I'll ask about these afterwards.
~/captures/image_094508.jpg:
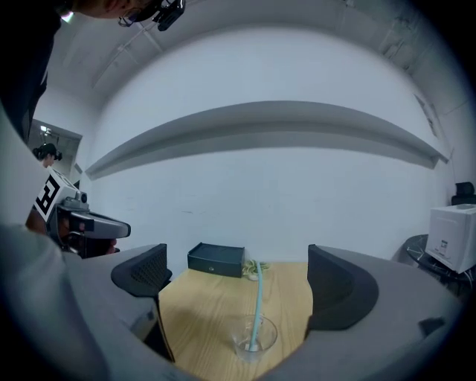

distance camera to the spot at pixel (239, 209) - 55.7cm
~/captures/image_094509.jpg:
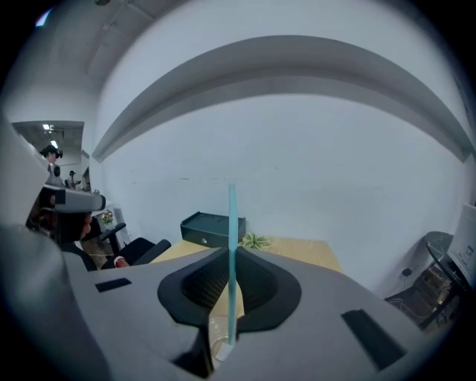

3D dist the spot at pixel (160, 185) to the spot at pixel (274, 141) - 69.0cm
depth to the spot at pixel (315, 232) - 39.7cm
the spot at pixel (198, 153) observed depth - 50.4cm
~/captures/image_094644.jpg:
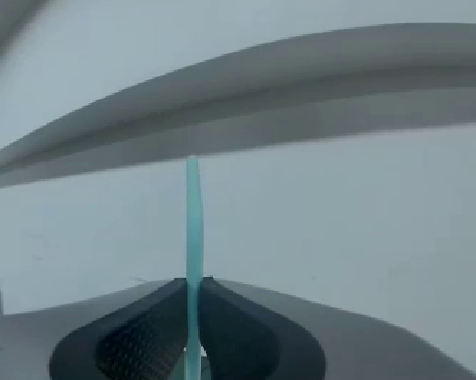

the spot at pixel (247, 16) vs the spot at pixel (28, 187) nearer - The spot at pixel (247, 16)
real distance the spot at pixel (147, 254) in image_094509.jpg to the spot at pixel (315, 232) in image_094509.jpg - 78.1cm
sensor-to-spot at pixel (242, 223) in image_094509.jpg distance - 44.3cm
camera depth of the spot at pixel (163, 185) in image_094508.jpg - 66.0cm
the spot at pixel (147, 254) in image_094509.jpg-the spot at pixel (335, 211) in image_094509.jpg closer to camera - The spot at pixel (335, 211) in image_094509.jpg
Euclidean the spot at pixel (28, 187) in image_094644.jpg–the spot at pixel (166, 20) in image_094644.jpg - 102.9cm
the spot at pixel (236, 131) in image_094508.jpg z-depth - 58.2cm
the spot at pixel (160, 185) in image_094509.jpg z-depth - 63.0cm
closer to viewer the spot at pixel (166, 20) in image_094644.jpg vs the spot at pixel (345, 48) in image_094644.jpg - The spot at pixel (345, 48) in image_094644.jpg
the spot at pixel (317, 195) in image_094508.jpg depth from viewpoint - 48.3cm
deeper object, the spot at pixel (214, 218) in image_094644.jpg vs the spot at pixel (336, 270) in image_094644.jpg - The spot at pixel (214, 218) in image_094644.jpg
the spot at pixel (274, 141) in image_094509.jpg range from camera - 39.4cm
